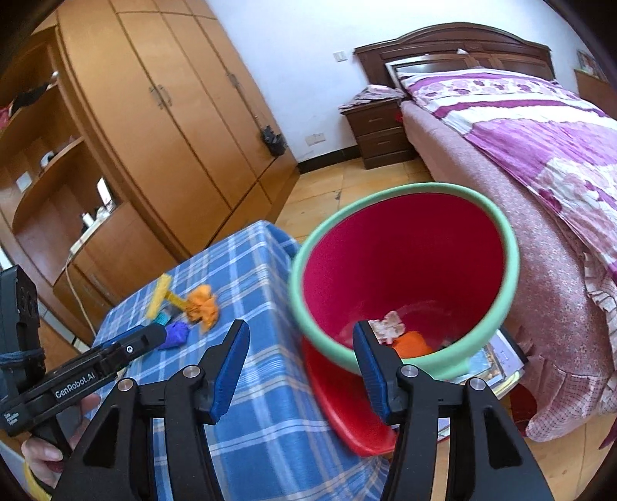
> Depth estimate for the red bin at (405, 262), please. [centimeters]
36.1
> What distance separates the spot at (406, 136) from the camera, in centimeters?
146.2
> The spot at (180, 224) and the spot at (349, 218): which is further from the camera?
spot at (180, 224)
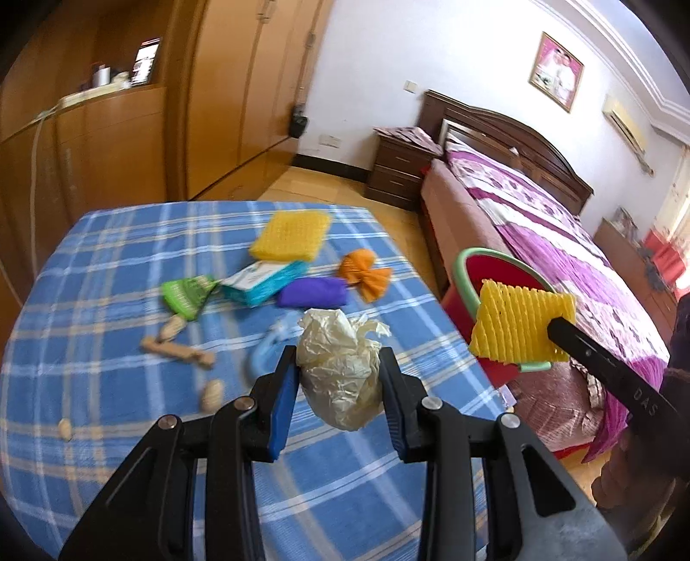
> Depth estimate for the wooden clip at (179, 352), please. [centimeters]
19.5
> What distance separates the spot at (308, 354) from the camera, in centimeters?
10.1
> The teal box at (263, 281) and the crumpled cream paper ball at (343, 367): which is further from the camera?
teal box
